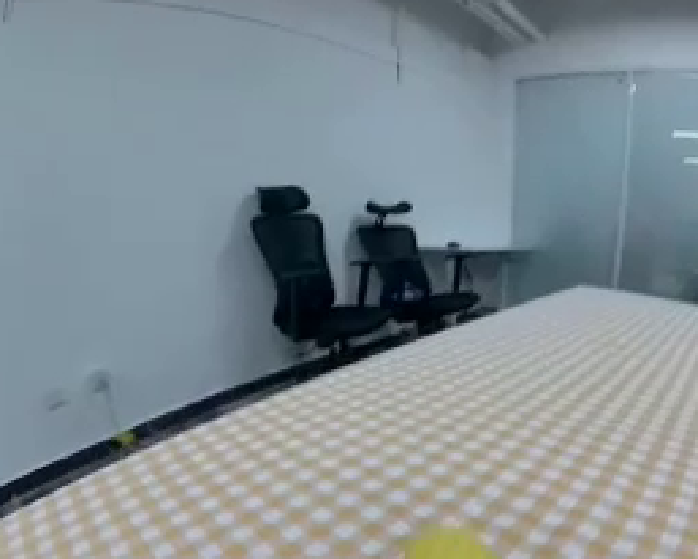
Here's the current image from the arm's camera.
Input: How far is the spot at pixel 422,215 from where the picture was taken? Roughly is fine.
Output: 335 centimeters.
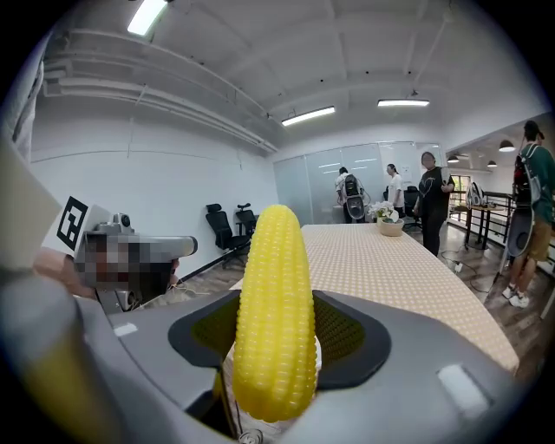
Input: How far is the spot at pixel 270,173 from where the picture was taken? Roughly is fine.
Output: 429 centimeters.
